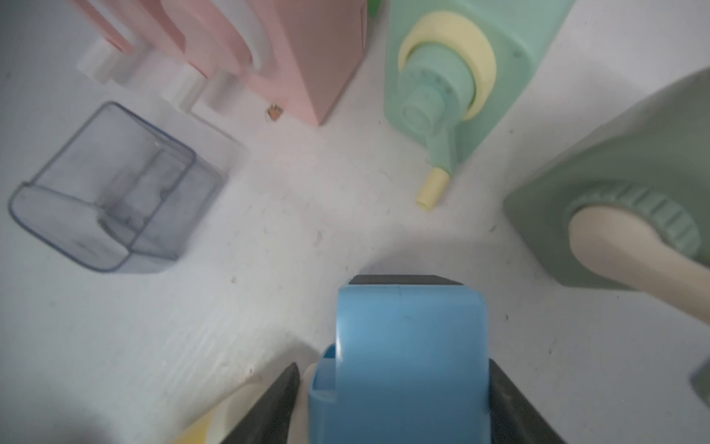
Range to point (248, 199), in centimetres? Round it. Its depth is about 14 centimetres.
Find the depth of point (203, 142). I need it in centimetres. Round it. Looks like 14 centimetres.
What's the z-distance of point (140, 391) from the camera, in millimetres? Its depth is about 123 millimetres.
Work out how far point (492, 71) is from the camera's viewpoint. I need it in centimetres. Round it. I'd estimate 8 centimetres.
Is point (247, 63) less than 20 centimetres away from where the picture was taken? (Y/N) Y
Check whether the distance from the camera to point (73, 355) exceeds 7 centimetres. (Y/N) Y
